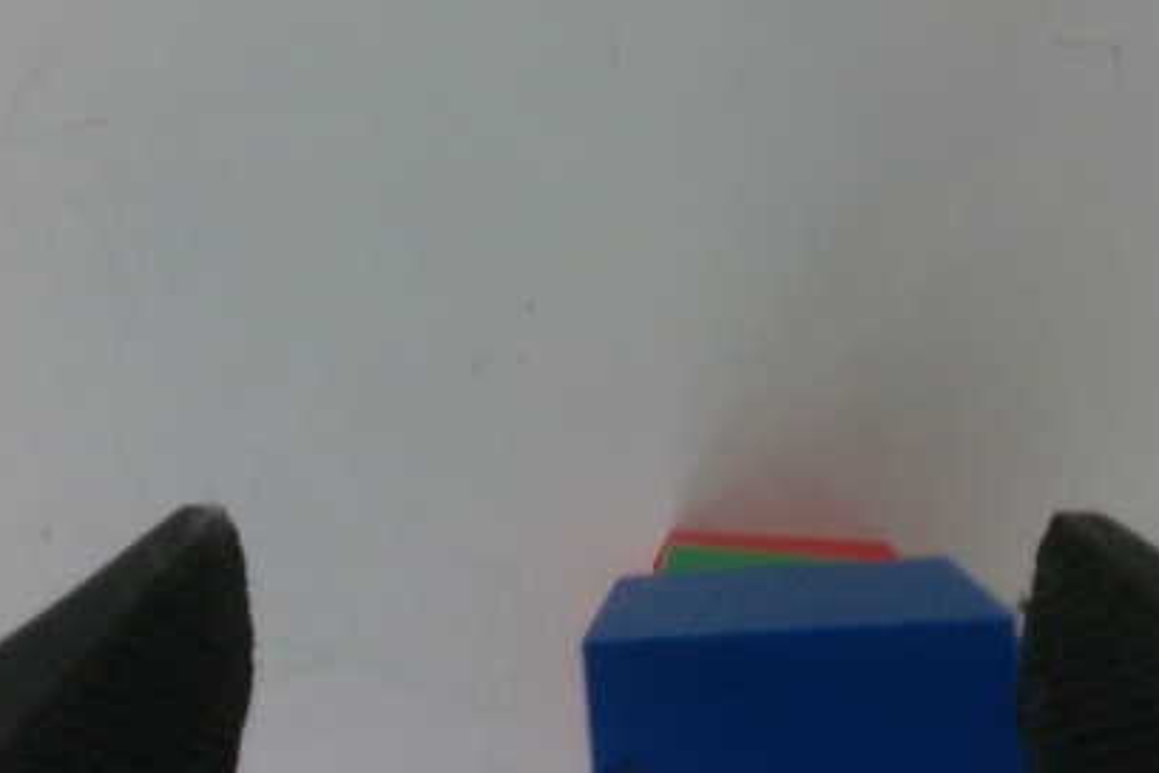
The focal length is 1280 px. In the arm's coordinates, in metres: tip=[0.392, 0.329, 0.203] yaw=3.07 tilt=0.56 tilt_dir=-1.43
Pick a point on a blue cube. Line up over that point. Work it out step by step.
Blue cube: pixel (796, 660)
Where the gripper would land: (689, 560)
Gap right in the image ≈ 0.018 m
Gap up in the image ≈ -0.009 m
Image right, in the arm's axes = (cos(yaw), sin(yaw)) = (cos(3.07), sin(3.07)) = (-0.997, 0.072)
Image up, in the arm's axes = (-sin(yaw), cos(yaw)) = (-0.072, -0.997)
Move = gap right × image right + gap up × image up = 0.018 × (-0.997, 0.072) + (-0.009) × (-0.072, -0.997) = (-0.017, 0.010) m
Goal = tip + move = (0.392, 0.329) + (-0.017, 0.010) = (0.375, 0.339) m
Distance to move = √((-0.017)² + 0.010²) = 0.01972 m
Lined up before moving (within 0.02 m)? 0.01972 < 0.02, so yes
